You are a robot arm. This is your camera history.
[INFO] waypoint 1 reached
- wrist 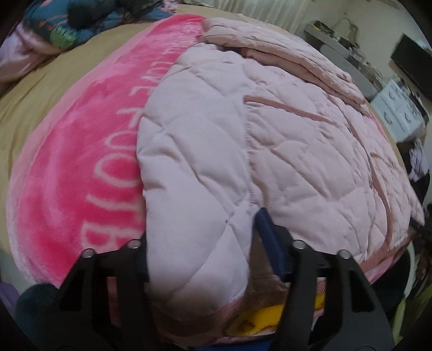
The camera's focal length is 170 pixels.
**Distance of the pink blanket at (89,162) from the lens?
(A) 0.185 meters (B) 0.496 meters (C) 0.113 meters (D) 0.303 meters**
C

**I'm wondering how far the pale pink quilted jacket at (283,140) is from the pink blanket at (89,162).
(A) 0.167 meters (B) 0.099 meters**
A

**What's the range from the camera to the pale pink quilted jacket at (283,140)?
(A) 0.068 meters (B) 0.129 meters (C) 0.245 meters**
B

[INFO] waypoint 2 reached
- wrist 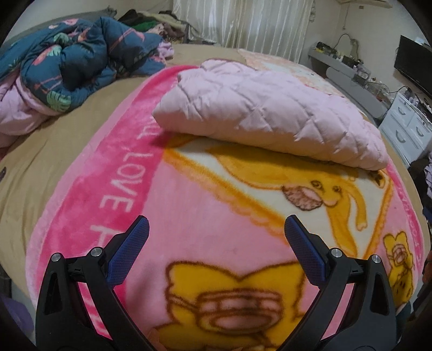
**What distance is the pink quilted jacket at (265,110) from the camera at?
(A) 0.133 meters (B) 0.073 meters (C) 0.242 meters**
C

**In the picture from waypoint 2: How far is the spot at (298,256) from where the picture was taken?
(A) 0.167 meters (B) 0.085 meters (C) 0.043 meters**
B

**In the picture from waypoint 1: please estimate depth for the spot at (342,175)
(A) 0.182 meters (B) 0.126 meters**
B

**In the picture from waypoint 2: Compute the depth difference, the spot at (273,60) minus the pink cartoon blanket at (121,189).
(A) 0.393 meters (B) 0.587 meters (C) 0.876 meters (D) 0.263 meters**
C

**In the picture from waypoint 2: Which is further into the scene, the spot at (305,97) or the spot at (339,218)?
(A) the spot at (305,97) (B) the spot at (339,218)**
A

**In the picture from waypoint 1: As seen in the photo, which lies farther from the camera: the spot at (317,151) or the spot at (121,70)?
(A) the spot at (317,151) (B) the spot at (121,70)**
B

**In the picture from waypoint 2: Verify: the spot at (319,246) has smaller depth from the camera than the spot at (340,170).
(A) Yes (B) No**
A

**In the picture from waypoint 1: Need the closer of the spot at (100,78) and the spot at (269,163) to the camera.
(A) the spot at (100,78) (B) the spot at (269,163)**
B

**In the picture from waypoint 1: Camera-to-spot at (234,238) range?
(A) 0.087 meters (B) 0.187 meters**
A

